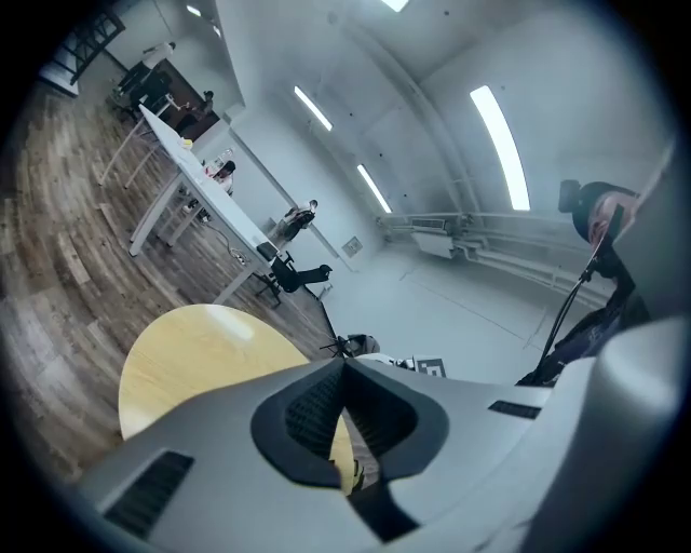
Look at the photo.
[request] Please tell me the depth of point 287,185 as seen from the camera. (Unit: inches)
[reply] 165.1 in
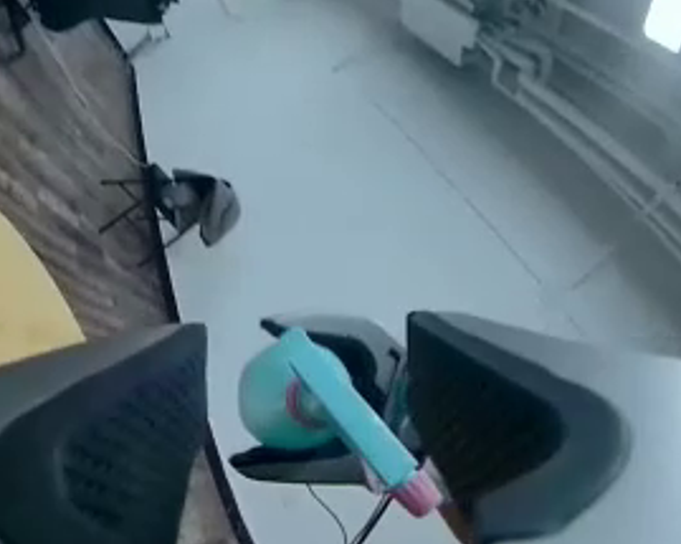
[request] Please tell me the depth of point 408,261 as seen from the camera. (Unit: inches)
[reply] 107.0 in
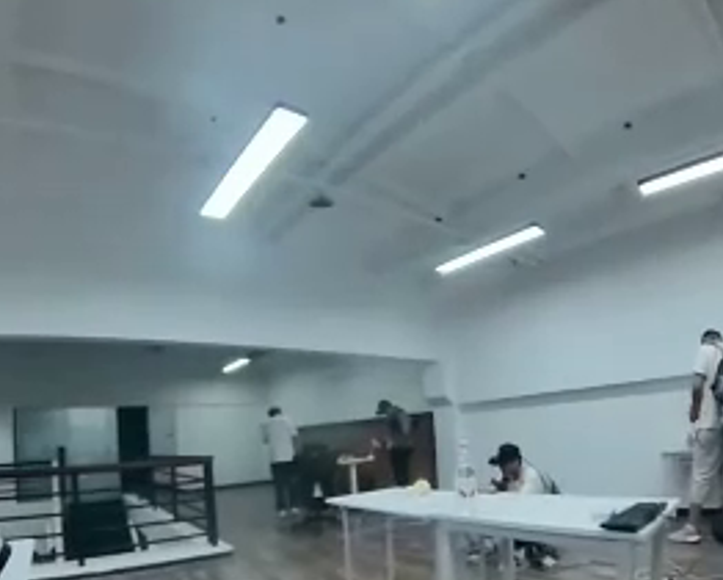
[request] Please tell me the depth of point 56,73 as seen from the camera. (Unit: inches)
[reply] 111.7 in
